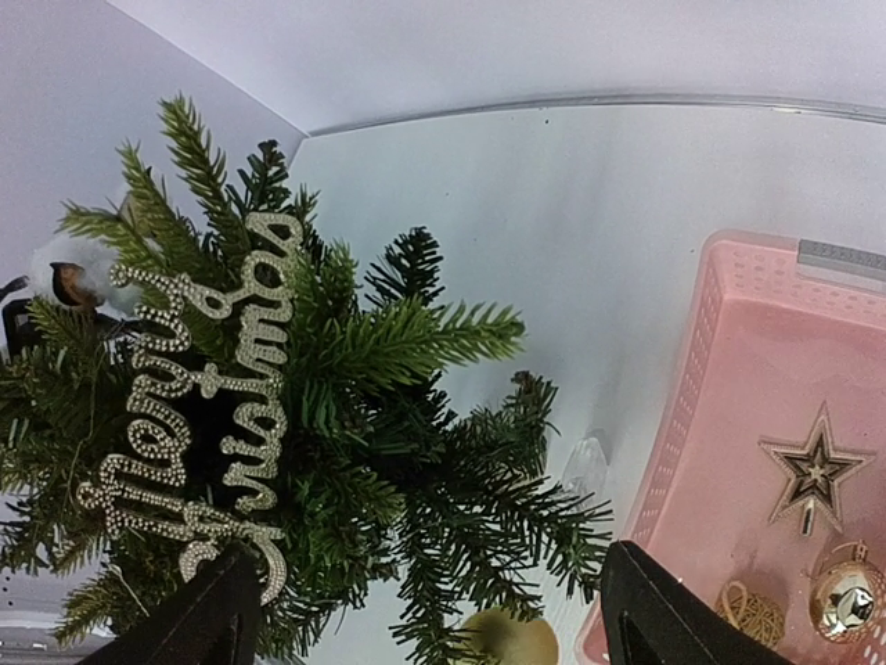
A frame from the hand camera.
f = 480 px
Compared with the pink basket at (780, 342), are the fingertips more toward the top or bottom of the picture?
bottom
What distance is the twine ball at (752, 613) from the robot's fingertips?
265 mm
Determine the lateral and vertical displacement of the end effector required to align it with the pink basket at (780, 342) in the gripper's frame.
right by 263 mm, down by 48 mm
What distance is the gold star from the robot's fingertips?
315 mm
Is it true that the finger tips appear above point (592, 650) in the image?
yes
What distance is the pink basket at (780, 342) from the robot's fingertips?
331 mm
